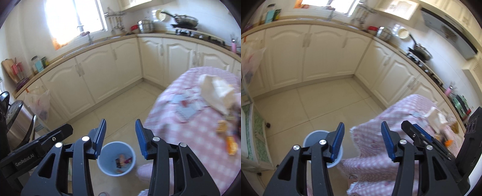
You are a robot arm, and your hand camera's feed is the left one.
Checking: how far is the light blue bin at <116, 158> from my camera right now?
652 millimetres
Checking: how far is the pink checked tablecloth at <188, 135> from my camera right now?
108 millimetres
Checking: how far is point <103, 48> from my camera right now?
925 millimetres
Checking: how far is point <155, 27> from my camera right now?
1213 millimetres
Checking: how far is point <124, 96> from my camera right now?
1345 millimetres
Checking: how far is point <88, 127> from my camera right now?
1045 millimetres
